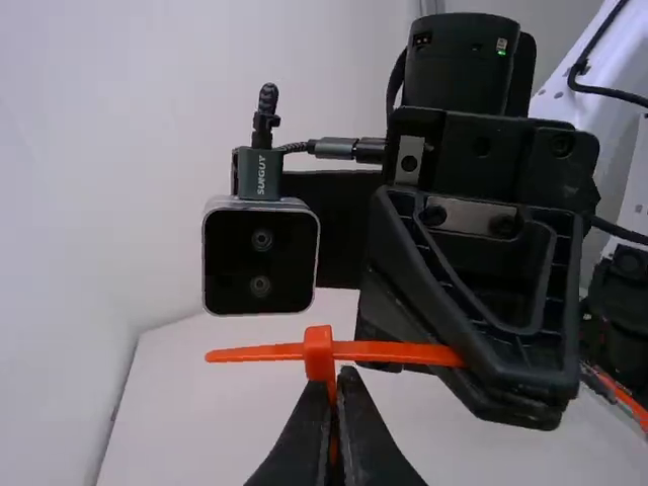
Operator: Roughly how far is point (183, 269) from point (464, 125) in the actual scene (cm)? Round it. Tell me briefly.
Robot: In the real scene, point (183, 269) and point (464, 125) are separated by 84 cm, point to point.
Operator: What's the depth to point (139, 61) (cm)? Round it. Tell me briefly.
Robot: From where the picture was taken, point (139, 61) is about 70 cm away.
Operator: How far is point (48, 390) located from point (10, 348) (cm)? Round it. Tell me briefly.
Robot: A string stretched from point (48, 390) to point (10, 348) would measure 8 cm.
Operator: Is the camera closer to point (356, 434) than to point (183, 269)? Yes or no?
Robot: yes
